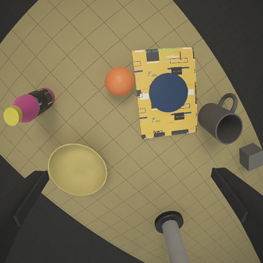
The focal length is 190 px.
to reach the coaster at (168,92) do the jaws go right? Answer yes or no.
yes
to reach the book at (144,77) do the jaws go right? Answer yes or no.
yes
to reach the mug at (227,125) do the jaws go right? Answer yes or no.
yes
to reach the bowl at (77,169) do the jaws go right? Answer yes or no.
no
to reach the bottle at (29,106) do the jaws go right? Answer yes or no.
no
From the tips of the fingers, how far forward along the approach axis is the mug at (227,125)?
0.31m
